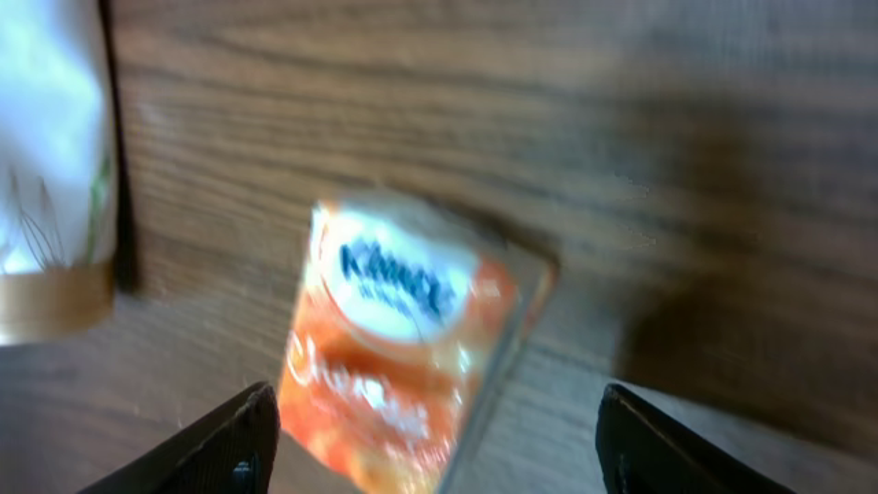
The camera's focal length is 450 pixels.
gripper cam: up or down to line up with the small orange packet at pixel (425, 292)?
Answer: up
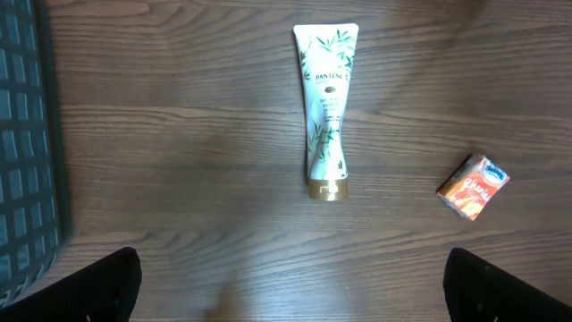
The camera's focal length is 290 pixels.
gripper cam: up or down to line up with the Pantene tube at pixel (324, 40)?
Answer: up
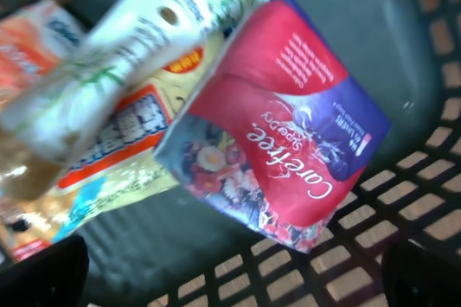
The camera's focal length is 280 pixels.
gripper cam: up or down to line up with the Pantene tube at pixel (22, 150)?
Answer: up
